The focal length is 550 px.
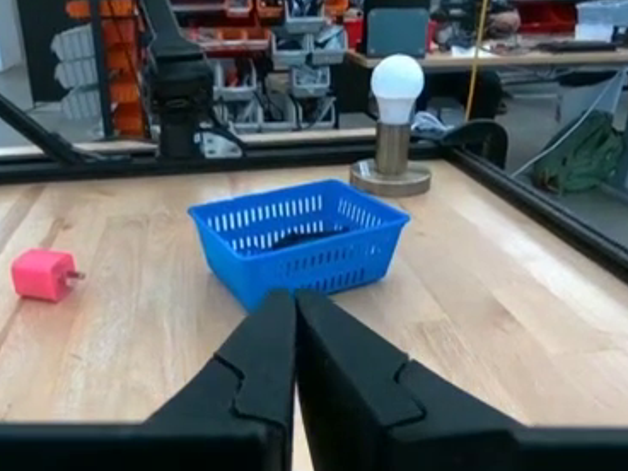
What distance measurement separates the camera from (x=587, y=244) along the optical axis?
0.531 meters

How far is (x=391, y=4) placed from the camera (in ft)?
7.014

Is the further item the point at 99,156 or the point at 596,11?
the point at 596,11

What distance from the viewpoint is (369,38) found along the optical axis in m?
2.162

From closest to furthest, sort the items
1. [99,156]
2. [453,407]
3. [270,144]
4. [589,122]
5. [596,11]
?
[453,407] < [99,156] < [270,144] < [596,11] < [589,122]

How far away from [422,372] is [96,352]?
341mm

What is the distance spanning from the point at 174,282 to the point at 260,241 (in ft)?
0.281

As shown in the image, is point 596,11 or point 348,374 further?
point 596,11

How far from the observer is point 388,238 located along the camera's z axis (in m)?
0.438

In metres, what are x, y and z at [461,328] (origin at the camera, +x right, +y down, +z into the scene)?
(0.102, 0.065, 0.411)

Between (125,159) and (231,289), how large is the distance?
1.121 ft

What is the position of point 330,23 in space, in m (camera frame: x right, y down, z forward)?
(0.059, -0.834, 2.168)

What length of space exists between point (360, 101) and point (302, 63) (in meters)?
0.368

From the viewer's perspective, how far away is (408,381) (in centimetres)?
6.9

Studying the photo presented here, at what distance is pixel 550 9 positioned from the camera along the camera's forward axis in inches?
137.54

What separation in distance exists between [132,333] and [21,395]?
86mm

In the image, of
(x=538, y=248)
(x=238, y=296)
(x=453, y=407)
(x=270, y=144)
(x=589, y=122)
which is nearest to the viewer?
(x=453, y=407)

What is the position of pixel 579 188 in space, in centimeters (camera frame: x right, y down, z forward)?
(128.9, -23.5, 291.5)

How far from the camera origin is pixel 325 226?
0.524 m

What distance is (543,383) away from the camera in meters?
0.363

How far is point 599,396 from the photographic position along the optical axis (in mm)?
354

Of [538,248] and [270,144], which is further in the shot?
[270,144]

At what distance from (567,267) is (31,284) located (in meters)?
0.444
